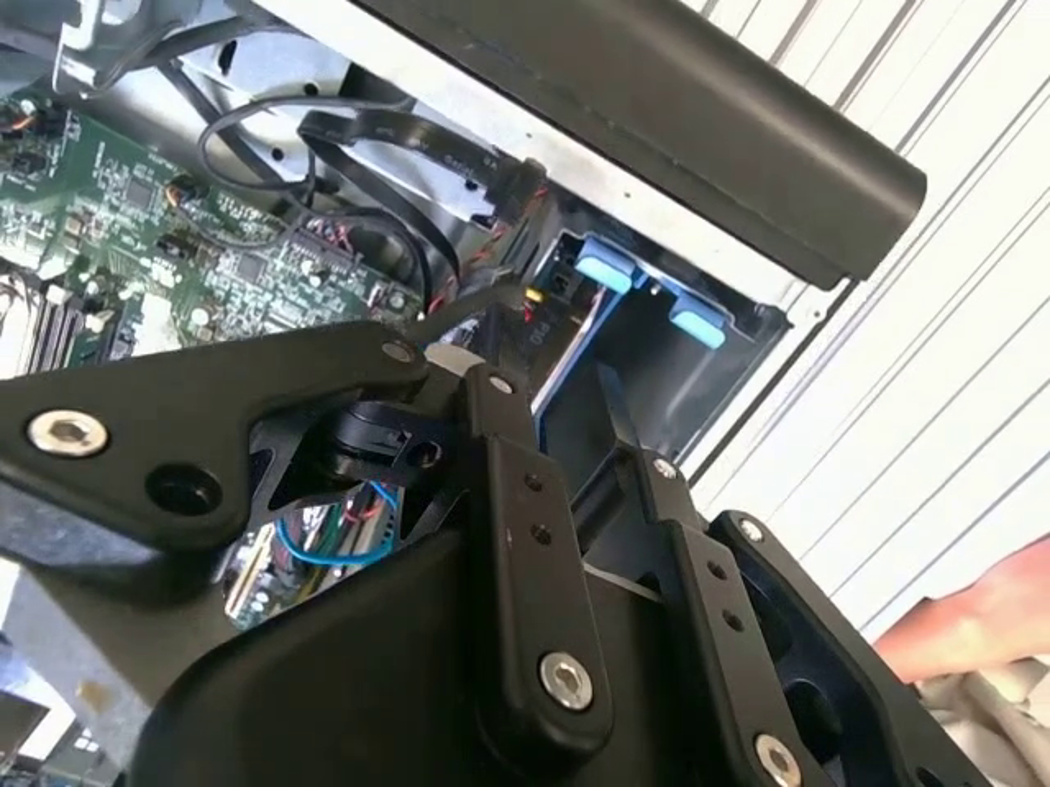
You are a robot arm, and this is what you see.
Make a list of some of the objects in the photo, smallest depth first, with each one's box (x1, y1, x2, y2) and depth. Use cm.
black cable: [304, 110, 514, 189]; 14.1 cm
blue plastic drive bracket: [576, 238, 637, 295]; 17.7 cm
blue plastic drive bracket: [669, 295, 727, 349]; 18.4 cm
black cable: [51, 16, 254, 98]; 18.5 cm
black cable: [128, 16, 302, 71]; 19.5 cm
black cable: [197, 93, 389, 192]; 21.9 cm
black cable: [299, 111, 461, 279]; 22.6 cm
black cable: [158, 62, 276, 180]; 30.9 cm
black cable: [328, 207, 433, 313]; 30.9 cm
black cable: [167, 197, 302, 251]; 31.0 cm
green circuit board: [0, 97, 420, 371]; 31.7 cm

